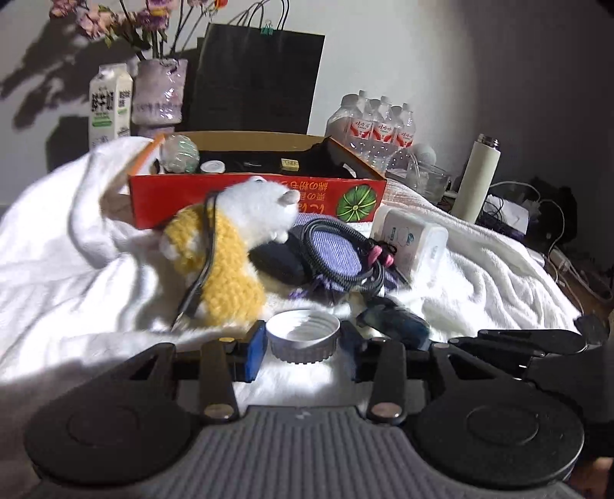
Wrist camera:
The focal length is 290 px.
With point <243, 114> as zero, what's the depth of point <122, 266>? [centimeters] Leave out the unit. -33.1
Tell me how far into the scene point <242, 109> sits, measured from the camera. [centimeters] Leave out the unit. 53.1
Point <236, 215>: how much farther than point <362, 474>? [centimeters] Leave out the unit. 17.6
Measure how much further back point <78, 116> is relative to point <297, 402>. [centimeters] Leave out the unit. 35.4
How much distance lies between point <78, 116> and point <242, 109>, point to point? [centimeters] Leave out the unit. 48.8
